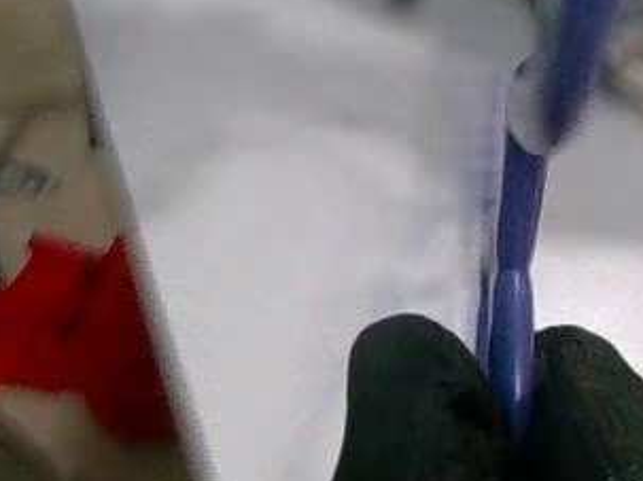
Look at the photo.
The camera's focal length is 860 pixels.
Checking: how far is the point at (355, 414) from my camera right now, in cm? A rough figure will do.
approximately 8 centimetres

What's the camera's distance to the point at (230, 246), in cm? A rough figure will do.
approximately 26 centimetres

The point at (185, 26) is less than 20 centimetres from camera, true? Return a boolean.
false

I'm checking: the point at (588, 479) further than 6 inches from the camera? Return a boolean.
false

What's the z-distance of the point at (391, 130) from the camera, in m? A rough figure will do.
approximately 0.30 metres

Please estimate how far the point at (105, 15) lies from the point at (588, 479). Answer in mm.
approximately 289 millimetres

